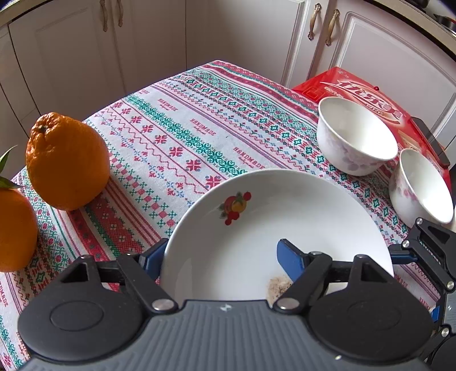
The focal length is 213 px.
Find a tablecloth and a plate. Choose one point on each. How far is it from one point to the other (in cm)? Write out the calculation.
Tablecloth: pixel (182, 134), depth: about 24.0 cm
Plate: pixel (285, 217), depth: about 16.8 cm
Gap in the image plane: about 13.2 cm
Depth gap = 24.0 - 16.8 = 7.2 cm
Distance = sqrt(gap in the image plane^2 + depth gap^2) = sqrt(13.2^2 + 7.2^2) = 15.0 cm
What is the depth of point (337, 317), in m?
0.050
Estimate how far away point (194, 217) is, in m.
0.144
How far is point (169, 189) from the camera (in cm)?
19.6
